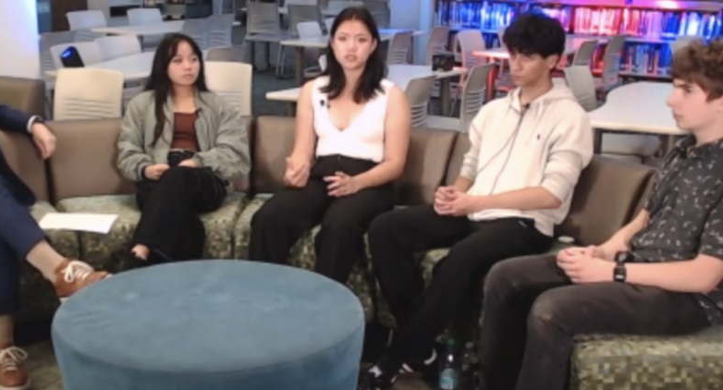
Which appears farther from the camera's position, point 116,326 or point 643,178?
point 643,178

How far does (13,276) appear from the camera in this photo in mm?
3409

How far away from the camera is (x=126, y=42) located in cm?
721

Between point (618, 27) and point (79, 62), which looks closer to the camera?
point (79, 62)

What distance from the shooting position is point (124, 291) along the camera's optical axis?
9.30 feet

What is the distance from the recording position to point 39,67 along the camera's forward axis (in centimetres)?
667

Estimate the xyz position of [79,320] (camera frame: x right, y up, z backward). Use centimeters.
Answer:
(-79, -35, -262)

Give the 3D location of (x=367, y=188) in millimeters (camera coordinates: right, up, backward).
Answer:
(23, 24, -3718)

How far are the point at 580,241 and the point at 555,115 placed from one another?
519 millimetres

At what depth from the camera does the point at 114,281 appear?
2927 mm

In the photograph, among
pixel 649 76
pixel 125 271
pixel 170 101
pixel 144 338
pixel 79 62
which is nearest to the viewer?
pixel 144 338

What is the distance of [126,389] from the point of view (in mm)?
2385

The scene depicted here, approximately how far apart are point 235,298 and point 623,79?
24.1ft

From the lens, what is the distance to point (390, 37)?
8835 millimetres

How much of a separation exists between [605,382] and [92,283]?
165 centimetres

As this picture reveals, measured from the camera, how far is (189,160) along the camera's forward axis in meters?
3.91

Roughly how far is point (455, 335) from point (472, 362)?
15cm

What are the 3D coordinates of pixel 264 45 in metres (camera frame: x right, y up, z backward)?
(-1.29, 1.98, -12.54)

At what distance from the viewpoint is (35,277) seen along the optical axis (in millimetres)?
3655

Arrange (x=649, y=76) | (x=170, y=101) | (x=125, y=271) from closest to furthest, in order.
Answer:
(x=125, y=271)
(x=170, y=101)
(x=649, y=76)

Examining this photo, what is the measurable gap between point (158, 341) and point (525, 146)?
1.56 meters

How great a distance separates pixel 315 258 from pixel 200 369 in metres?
1.32

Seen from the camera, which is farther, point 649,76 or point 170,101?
point 649,76
